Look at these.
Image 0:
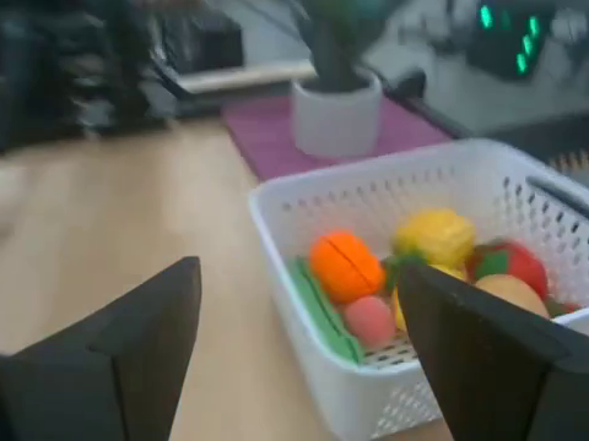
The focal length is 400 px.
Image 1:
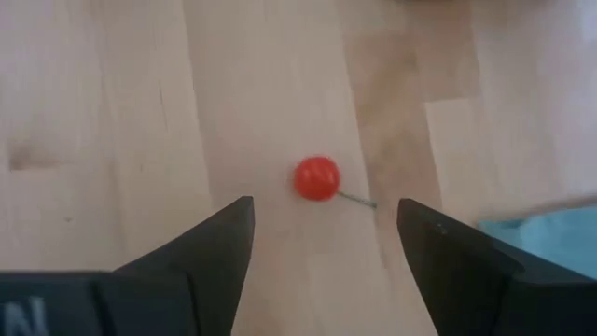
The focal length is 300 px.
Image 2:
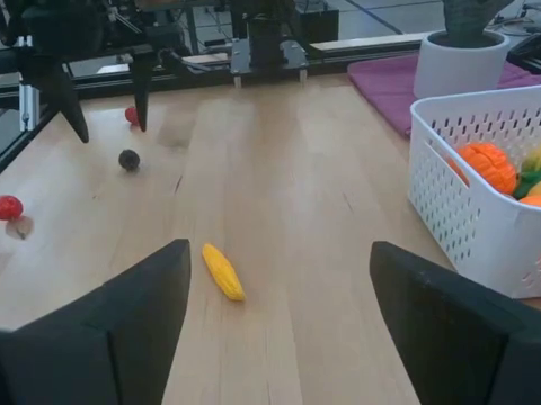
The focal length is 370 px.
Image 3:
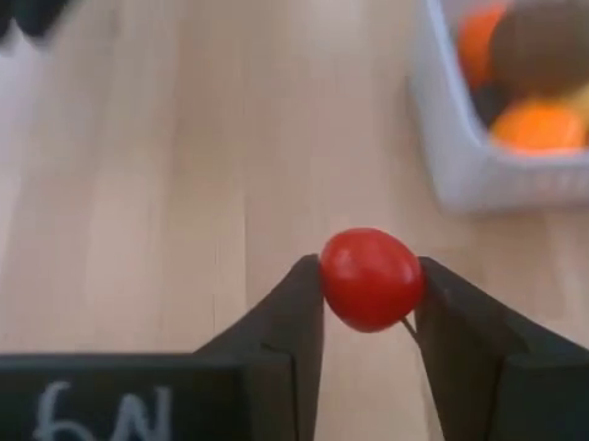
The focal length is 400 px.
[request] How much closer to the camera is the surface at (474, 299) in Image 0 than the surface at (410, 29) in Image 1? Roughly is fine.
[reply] 12 cm
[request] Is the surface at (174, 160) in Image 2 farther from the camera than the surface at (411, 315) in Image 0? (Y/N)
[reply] Y
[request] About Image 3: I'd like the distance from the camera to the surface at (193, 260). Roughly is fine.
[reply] 24 cm
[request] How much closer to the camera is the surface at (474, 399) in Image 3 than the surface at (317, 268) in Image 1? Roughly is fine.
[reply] 11 cm
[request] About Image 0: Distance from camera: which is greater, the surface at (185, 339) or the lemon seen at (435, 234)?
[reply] The lemon seen at (435, 234)
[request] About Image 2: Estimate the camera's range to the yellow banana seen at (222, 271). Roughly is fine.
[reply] 27 cm
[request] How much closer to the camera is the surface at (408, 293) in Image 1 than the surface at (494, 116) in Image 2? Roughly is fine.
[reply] 13 cm
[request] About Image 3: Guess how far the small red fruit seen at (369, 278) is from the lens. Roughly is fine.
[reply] 9 cm
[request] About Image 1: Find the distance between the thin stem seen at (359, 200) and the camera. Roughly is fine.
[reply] 18 cm
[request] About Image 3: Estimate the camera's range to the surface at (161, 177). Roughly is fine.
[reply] 27 cm
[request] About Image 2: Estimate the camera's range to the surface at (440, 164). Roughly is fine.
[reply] 27 cm
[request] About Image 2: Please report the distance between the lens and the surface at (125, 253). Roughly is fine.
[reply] 31 cm
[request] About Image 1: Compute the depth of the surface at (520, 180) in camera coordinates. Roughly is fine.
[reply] 21 cm
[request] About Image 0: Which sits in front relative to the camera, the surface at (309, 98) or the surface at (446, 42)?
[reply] The surface at (309, 98)
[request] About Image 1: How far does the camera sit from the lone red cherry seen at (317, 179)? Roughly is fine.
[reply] 17 cm
